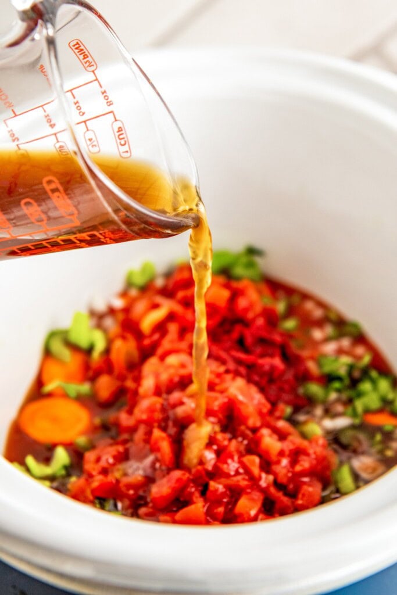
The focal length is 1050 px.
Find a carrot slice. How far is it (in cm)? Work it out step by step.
Position in the image: (54, 420)
Endpoints: (18, 420), (90, 420)
Apparent span = 90 - 18 = 72 px
Actual span: about 2.9 cm
Depth = focal length * actual span / apparent span = 1050 * 2.9 / 72 = 42.3 cm
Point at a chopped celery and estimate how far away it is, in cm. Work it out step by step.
Position in the image: (68, 389)
Endpoints: (43, 387), (92, 390)
Apparent span = sqrt((92 - 43)^2 + (390 - 387)^2) = 49 px
Actual span: about 2.0 cm
Depth = focal length * actual span / apparent span = 1050 * 2.0 / 49 = 42.9 cm
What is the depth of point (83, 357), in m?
0.448
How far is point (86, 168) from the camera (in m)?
0.314
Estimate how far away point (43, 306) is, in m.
0.444
